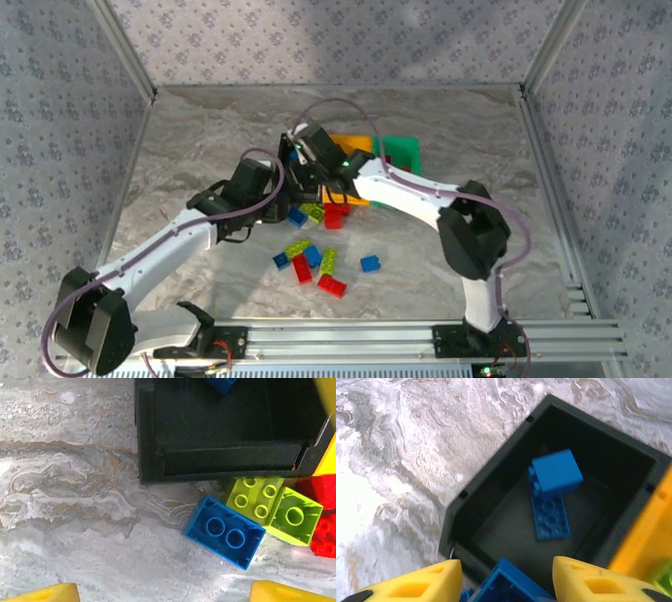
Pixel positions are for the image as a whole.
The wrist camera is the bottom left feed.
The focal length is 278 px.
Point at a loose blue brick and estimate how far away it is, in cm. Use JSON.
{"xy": [224, 532], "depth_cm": 19.4}
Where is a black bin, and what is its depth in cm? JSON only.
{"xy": [227, 457], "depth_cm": 17.7}
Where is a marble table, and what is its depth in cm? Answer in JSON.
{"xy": [36, 464], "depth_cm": 20.4}
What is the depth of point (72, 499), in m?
0.203
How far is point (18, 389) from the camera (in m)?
0.211
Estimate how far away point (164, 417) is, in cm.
21.5
